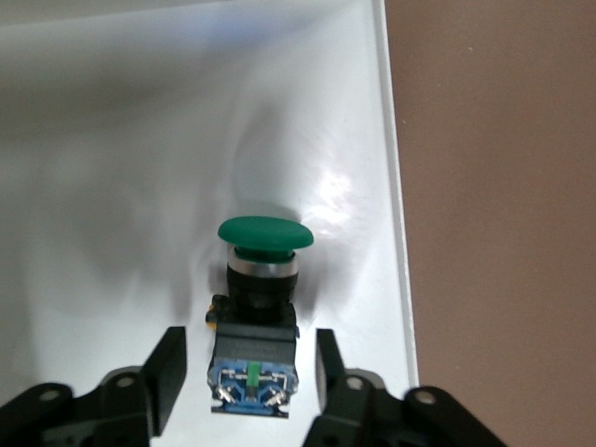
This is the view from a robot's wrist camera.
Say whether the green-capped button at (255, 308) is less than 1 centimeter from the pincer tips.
No.
